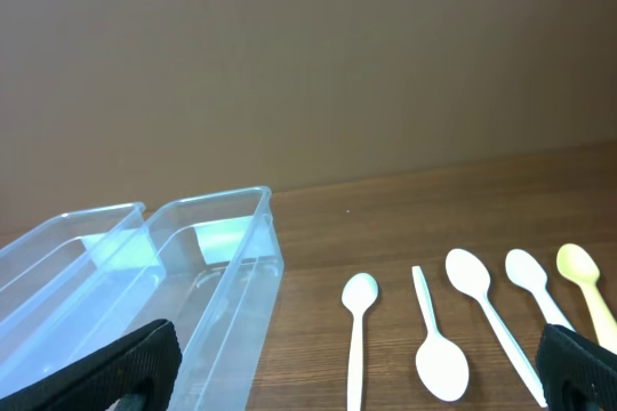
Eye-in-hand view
The horizontal offset in the image from the tool tip to the white spoon at (443, 371) is 6.2 cm to the right.
Along the gripper's pointing direction, the white spoon at (443, 371) lies ahead of the fingertips by 12.4 cm.
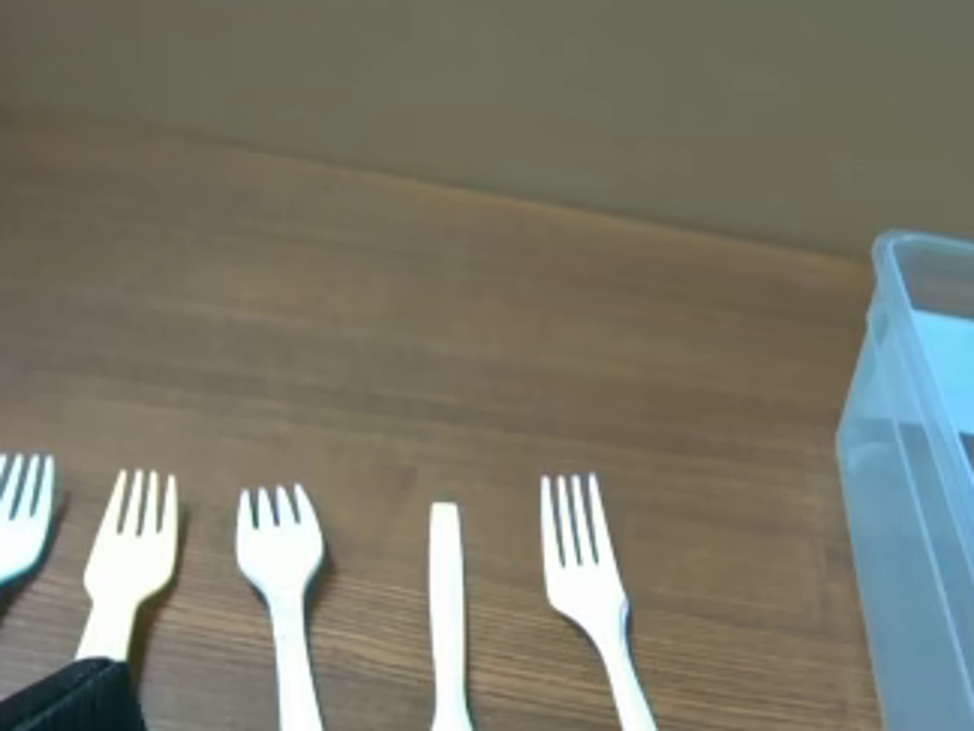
The horizontal offset in the image from the tool tip to the white plastic fork at (581, 564) is 1.1 cm to the left.
Along the gripper's pointing direction, the white plastic fork at (581, 564) lies ahead of the fingertips by 21.3 cm.
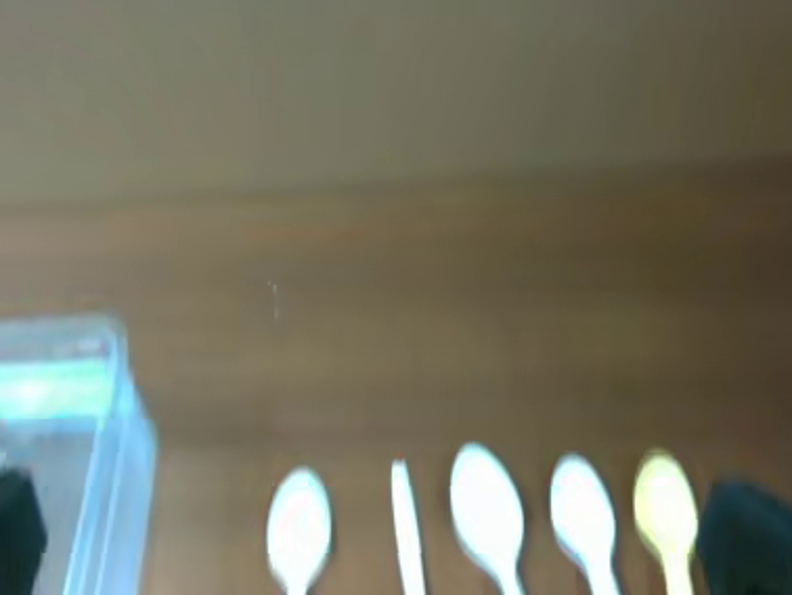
The horizontal offset in the image from the tool tip to the white spoon at (485, 499) is 6.5 cm to the right.
Along the gripper's pointing direction, the white spoon at (485, 499) lies ahead of the fingertips by 22.4 cm.
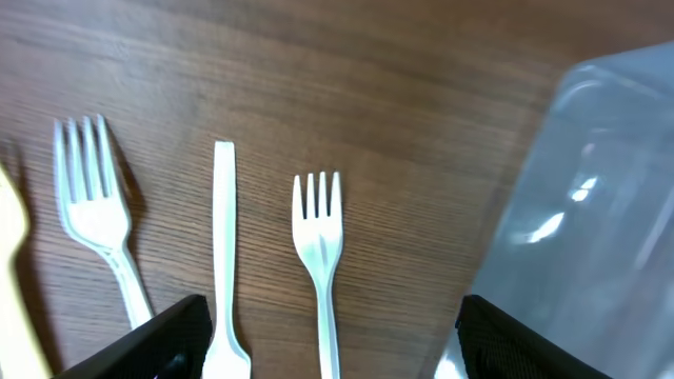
The horizontal offset in the image from the tool tip to the white plastic fork at (90, 198) is 11.6 cm to the left.
Along the gripper's pointing direction, the white plastic fork at (90, 198) lies ahead of the fingertips by 7.1 cm.
